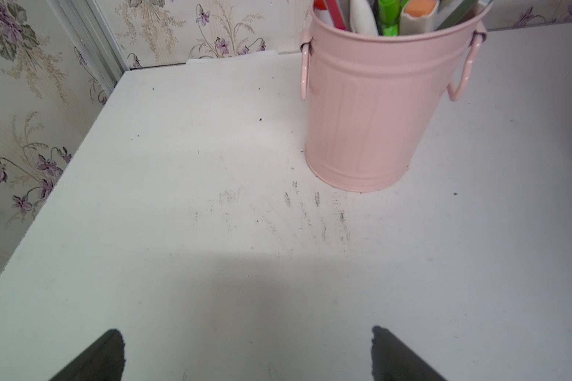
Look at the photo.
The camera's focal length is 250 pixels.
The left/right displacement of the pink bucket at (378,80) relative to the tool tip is 7.1 cm to the right.
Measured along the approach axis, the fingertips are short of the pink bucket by 8.9 cm.
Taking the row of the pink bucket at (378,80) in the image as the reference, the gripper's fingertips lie below it.
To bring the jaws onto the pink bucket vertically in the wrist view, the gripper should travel 8.3 cm up.
